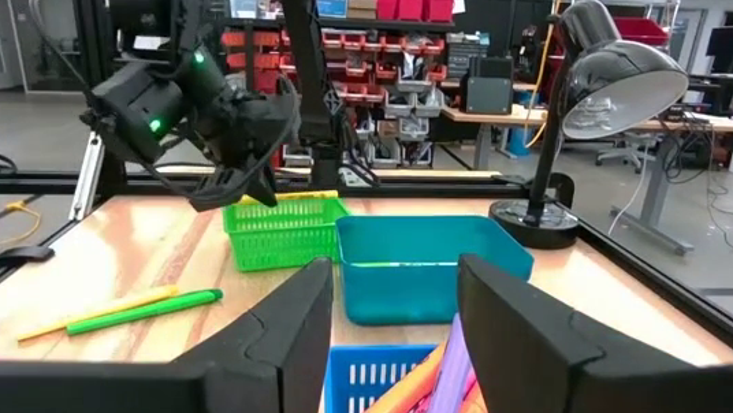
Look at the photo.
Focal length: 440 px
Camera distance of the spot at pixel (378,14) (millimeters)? Somewhere near 2158mm.
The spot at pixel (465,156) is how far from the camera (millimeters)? The depth is 3451mm.
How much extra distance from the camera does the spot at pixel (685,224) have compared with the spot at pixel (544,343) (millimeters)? By about 2874mm.
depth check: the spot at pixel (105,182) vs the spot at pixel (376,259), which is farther That's the spot at pixel (105,182).
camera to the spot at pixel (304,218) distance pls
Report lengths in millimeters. Around 597mm.
